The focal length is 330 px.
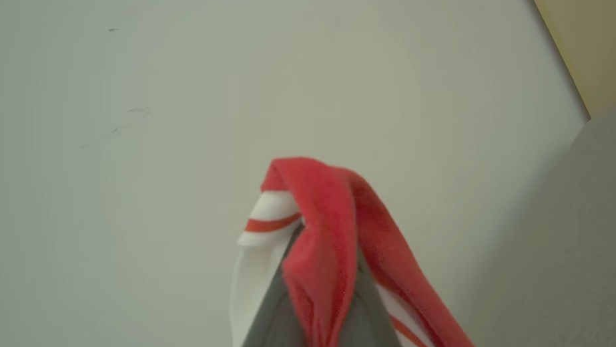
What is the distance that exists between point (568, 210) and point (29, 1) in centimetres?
74.4

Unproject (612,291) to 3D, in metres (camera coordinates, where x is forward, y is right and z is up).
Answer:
(0.301, 0.322, -0.123)

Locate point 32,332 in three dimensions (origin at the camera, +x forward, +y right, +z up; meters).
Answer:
(0.341, -0.292, -0.167)

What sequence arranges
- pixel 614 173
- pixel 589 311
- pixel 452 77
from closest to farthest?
pixel 589 311, pixel 614 173, pixel 452 77

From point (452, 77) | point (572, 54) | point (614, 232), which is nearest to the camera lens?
point (614, 232)

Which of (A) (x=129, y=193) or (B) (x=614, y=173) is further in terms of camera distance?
(B) (x=614, y=173)

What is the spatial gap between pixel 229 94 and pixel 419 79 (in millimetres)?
324

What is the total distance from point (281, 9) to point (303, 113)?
5.87 inches

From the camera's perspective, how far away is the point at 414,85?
0.570 metres

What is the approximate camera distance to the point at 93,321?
1.188ft

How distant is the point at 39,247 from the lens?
357 millimetres

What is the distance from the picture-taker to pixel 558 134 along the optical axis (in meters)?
0.702

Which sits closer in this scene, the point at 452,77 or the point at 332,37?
the point at 332,37

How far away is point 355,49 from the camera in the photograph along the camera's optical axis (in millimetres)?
536

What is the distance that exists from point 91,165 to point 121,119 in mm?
62

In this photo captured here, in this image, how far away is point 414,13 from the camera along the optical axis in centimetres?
59.1

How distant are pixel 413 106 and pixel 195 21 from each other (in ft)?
1.146

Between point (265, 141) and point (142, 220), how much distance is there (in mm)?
182

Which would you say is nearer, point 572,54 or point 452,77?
point 452,77

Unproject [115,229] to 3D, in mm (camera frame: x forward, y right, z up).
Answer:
(385, -220, -64)

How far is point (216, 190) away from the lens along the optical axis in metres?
0.431

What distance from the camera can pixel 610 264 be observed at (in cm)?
32.9

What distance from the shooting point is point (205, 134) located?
435mm
